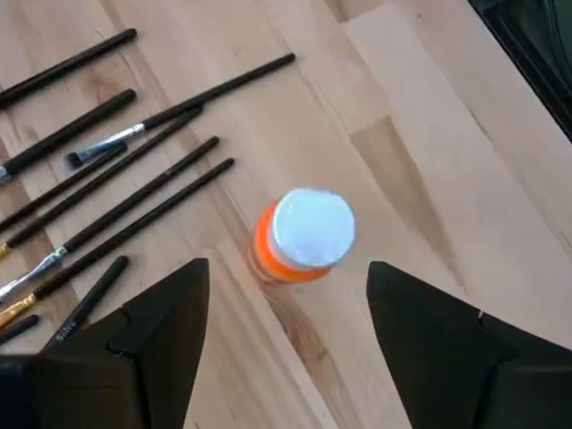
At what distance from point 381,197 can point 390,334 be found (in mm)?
154

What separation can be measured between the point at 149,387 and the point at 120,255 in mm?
155

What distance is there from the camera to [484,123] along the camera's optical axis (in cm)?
26.2

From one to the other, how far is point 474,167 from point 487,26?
107mm

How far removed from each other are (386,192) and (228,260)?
10.4 centimetres

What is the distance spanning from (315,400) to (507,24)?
28.1 cm

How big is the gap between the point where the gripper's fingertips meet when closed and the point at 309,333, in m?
0.114

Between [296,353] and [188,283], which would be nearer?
[188,283]

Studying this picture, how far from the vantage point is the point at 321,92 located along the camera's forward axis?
248mm

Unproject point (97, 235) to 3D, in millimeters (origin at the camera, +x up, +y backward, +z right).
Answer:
(-12, -205, -104)

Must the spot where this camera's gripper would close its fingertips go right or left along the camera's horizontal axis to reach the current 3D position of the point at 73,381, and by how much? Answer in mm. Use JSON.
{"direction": "left", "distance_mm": 25}

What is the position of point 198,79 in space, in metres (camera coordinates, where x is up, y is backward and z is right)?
(0.084, -0.236, -0.055)

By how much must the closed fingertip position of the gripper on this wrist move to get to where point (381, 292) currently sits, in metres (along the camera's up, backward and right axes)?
(0.000, 0.011, 0.022)

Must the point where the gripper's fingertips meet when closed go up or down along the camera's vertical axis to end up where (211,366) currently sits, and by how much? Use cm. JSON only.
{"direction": "down", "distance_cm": 6.1}

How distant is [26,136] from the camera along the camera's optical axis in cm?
21.0

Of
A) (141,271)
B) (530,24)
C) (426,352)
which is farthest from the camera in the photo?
(530,24)

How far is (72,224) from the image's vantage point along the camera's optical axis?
0.204 m

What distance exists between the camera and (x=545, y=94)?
27.4 centimetres

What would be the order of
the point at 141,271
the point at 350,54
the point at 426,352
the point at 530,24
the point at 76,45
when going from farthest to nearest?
1. the point at 530,24
2. the point at 350,54
3. the point at 76,45
4. the point at 141,271
5. the point at 426,352

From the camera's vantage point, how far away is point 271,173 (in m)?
0.230

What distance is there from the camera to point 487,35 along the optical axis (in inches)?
10.97

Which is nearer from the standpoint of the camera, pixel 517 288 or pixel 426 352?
pixel 426 352

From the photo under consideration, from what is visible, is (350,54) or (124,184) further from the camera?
(350,54)

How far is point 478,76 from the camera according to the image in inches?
10.61

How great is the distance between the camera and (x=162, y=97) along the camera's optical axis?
0.229 m

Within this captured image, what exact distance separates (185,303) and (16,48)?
23.3 cm

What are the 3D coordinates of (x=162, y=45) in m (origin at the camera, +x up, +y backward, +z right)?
(0.106, -0.237, -0.078)
